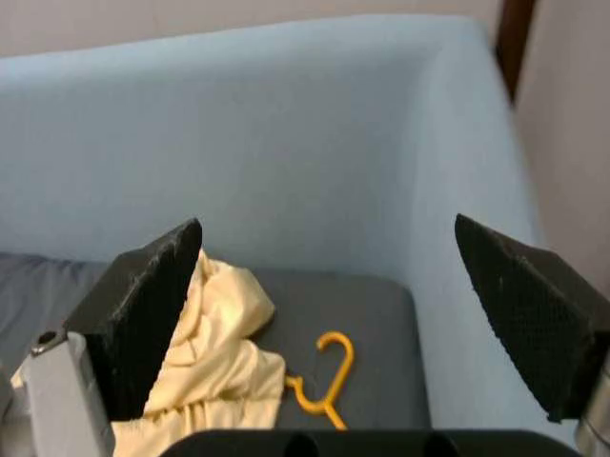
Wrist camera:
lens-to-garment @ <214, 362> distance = 0.449 metres
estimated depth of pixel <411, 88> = 0.532 metres
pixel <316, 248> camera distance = 0.685 metres
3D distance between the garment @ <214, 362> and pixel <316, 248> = 0.306 metres
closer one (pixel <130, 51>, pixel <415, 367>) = Pixel <415, 367>
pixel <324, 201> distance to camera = 0.639 metres
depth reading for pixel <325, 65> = 0.550 metres
